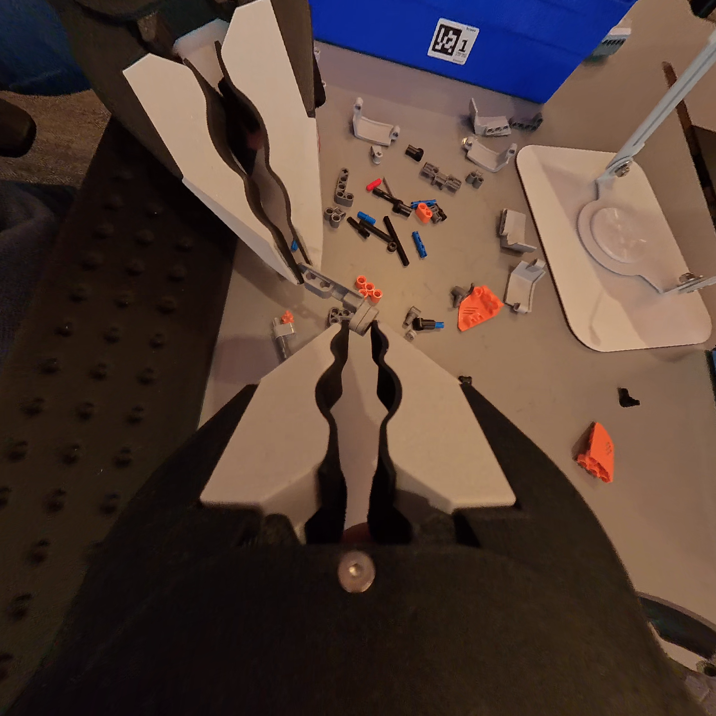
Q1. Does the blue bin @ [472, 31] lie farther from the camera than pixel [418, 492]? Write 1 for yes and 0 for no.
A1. 1

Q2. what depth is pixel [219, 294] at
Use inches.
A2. Approximately 8.2 in.

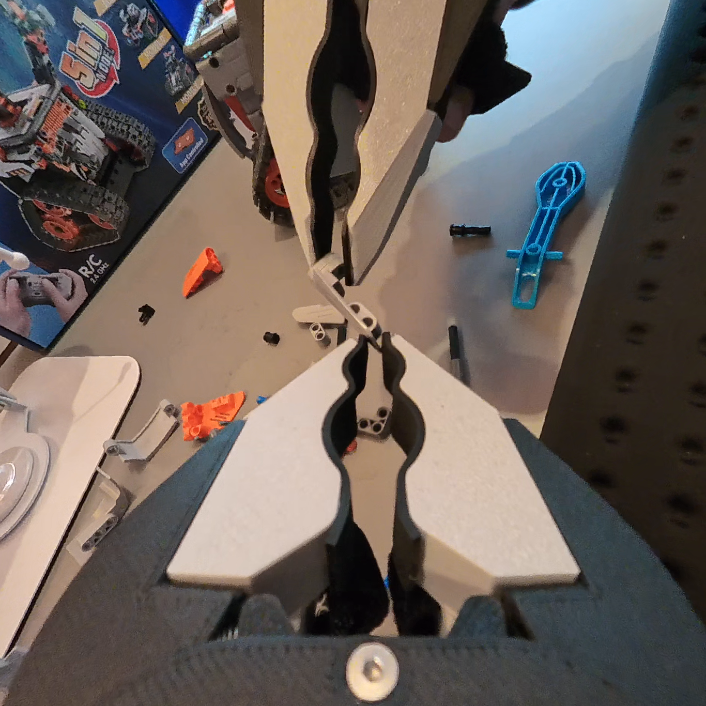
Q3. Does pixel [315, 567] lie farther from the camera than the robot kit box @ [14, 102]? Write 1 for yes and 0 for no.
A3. 0

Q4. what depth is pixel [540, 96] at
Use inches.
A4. Approximately 11.6 in.

